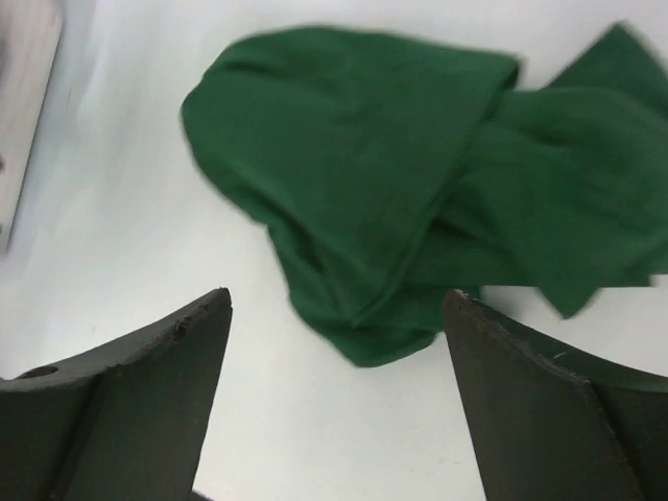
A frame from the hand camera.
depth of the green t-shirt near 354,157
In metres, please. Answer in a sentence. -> The range from the camera to the green t-shirt near 354,157 is 0.278 metres.
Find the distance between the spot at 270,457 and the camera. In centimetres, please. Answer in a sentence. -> From the viewpoint of this photo, the spot at 270,457 is 34.1 centimetres away.
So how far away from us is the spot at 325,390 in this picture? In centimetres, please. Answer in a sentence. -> The spot at 325,390 has a depth from the camera of 33.1 centimetres.
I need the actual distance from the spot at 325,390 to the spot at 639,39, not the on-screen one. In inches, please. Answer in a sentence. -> A straight line from the spot at 325,390 to the spot at 639,39 would be 13.5 inches long.
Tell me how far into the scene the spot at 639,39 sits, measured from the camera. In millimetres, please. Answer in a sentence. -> In camera coordinates, the spot at 639,39 has a depth of 280 millimetres.
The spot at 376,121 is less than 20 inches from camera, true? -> Yes
